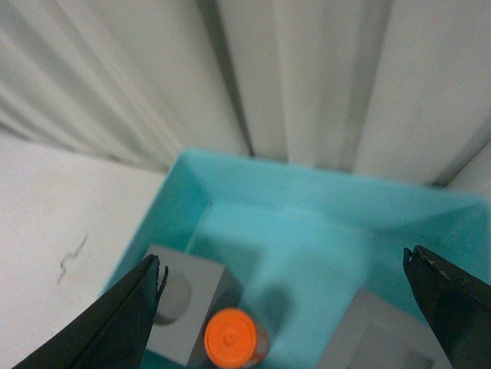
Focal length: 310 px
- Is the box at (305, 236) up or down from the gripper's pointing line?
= down
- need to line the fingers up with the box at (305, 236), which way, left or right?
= right
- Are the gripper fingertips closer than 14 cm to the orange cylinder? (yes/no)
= No.
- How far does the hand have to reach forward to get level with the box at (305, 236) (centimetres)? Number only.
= 21.4
